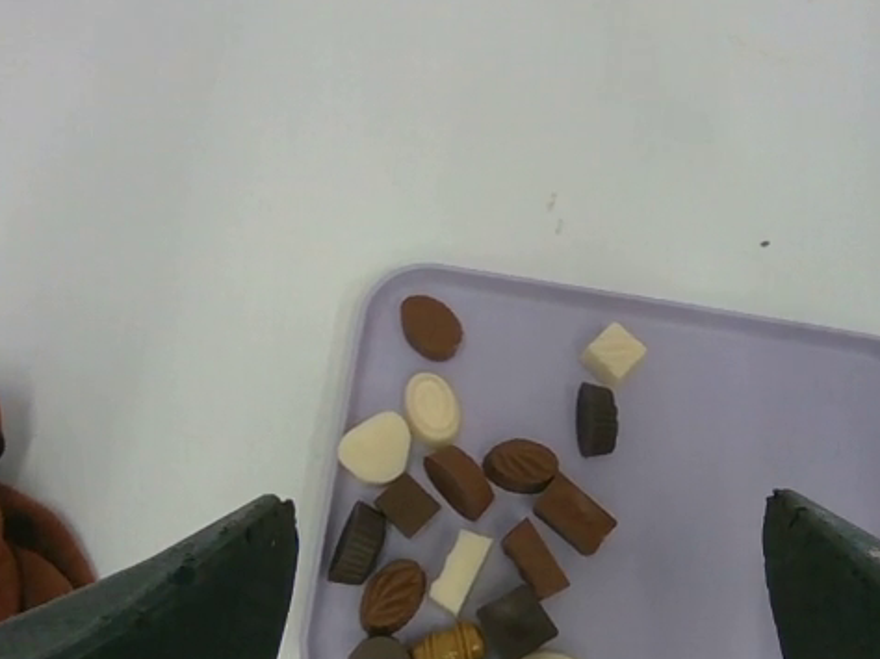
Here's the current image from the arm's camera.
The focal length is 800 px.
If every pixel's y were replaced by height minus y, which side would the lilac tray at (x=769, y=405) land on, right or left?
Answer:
right
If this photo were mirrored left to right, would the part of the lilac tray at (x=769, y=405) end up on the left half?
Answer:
yes
